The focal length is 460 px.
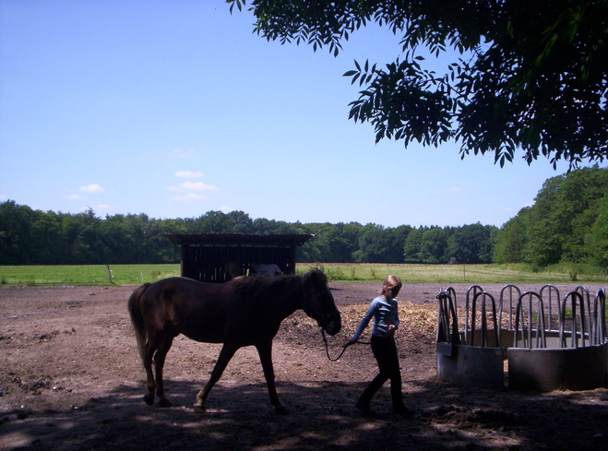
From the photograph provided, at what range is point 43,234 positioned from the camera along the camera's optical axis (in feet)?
221

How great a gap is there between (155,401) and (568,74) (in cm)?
637

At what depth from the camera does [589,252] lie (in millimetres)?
52688

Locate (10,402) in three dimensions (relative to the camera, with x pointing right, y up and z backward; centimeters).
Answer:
(-360, -217, -560)

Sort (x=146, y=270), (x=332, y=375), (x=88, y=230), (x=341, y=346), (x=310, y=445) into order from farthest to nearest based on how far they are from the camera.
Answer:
(x=88, y=230), (x=146, y=270), (x=341, y=346), (x=332, y=375), (x=310, y=445)

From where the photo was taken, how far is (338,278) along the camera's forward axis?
32.6 m

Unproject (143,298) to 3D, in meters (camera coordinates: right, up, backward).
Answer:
(-2.02, -0.92, -5.76)

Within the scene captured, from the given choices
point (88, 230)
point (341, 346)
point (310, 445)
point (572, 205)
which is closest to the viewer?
point (310, 445)

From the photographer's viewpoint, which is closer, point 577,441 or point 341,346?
point 577,441

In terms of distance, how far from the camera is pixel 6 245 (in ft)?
196

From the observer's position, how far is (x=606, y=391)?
584 centimetres

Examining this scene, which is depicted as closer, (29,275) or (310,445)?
(310,445)

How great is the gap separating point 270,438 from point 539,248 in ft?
216

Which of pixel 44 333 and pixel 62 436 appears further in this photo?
pixel 44 333

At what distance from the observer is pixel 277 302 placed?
5.21m

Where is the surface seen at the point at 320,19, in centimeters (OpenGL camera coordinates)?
(26, 323, -716)

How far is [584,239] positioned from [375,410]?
58555 millimetres

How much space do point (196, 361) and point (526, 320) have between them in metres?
9.61

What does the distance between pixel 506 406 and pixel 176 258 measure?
236 ft

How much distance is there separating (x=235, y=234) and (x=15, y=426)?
14260 millimetres

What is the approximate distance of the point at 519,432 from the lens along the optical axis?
424cm

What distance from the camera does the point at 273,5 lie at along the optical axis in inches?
269

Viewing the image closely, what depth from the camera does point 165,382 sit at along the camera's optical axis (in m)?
6.64
